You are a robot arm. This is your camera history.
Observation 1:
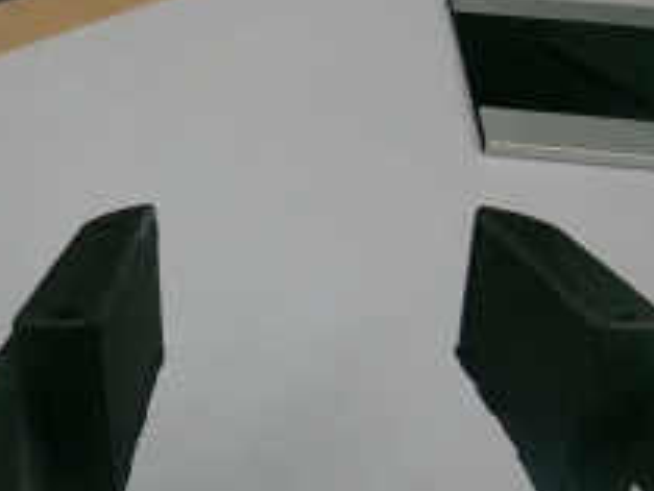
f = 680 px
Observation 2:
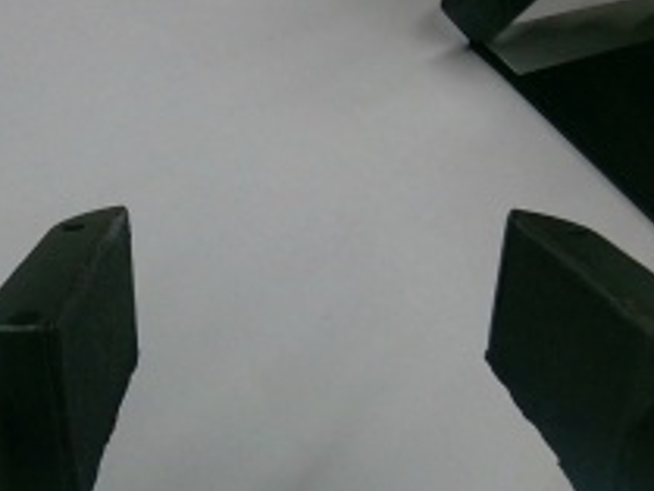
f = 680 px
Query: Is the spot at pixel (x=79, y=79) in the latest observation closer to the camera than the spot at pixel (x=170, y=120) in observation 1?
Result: Yep.
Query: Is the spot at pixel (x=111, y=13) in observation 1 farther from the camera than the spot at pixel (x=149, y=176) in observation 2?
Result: Yep.
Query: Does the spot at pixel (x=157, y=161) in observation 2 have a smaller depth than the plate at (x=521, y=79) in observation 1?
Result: Yep.
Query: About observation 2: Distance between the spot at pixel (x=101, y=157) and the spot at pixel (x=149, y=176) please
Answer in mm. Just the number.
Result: 16
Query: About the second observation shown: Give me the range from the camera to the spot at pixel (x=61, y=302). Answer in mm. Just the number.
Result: 77
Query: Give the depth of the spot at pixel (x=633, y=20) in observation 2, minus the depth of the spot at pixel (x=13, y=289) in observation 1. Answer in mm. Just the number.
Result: 102
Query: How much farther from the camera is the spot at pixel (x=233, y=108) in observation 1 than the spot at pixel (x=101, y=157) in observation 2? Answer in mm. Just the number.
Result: 114
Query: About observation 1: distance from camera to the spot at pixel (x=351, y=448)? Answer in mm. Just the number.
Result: 200
